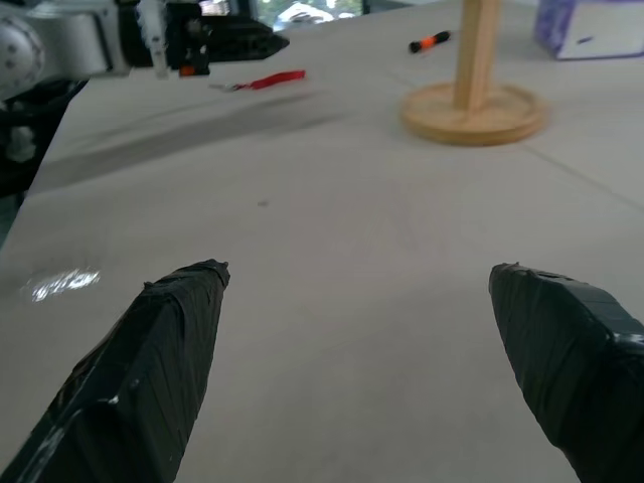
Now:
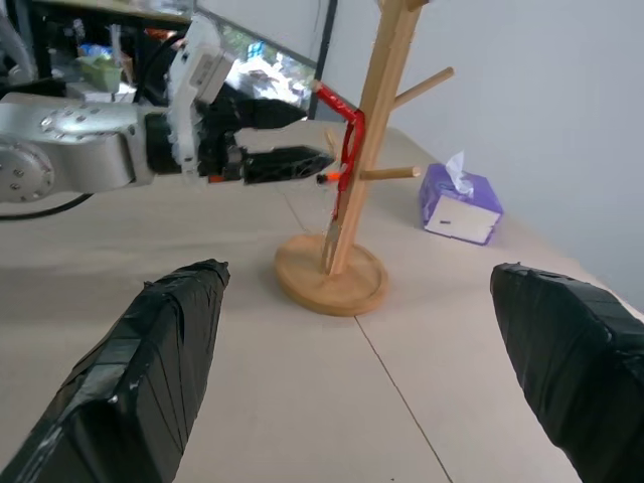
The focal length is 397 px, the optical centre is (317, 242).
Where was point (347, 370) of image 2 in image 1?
[533, 187]
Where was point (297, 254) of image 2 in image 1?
[423, 101]
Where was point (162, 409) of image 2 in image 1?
on the gripper
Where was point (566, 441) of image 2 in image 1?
on the gripper
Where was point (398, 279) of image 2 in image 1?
[551, 103]
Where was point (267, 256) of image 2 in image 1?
[388, 116]
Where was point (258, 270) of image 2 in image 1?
[384, 128]
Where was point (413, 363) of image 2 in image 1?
[614, 167]
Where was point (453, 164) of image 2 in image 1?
out of view
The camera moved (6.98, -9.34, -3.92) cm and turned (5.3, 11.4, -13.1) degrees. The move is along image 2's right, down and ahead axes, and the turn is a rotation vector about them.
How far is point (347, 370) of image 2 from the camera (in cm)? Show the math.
Same point in image 1: (533, 187)
Lens distortion: small
Without the rotation = (533, 187) rotated by (-5.3, -11.4, 13.1) degrees = (442, 264)
Parallax in y = 264 - 370 = -106 px
Pixels from centre = 264 - 242 = 22 px
Depth = (focal length * move down - pixels from centre * move ahead) / parallax = (397 * (-9.34) - 22 * (-3.92)) / (-106) = (-3707.98 - (-86.24)) / (-106) = -3621.74 / (-106) = 34.2 cm
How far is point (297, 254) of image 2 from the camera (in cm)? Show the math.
Same point in image 1: (423, 101)
Lens distortion: small
Without the rotation = (423, 101) rotated by (-5.3, -11.4, 13.1) degrees = (364, 162)
Parallax in y = 162 - 254 = -92 px
Pixels from centre = 162 - 242 = -80 px
Depth = (focal length * move down - pixels from centre * move ahead) / parallax = (397 * (-9.34) - (-80) * (-3.92)) / (-92) = (-3707.98 - 313.6) / (-92) = -4021.58 / (-92) = 43.7 cm
